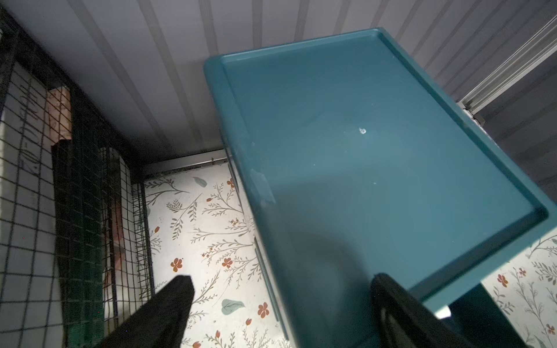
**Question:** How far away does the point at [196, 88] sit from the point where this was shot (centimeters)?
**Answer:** 28.4 centimeters

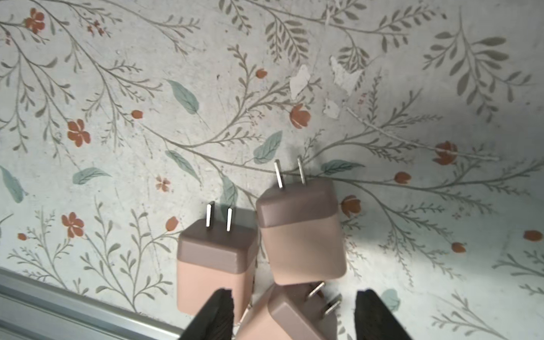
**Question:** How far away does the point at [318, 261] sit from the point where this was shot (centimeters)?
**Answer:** 13.2 centimeters

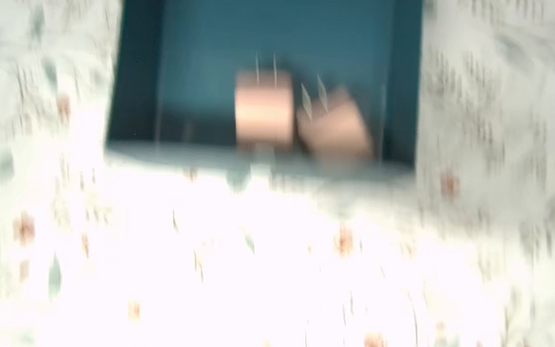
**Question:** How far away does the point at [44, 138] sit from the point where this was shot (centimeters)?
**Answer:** 27.4 centimeters

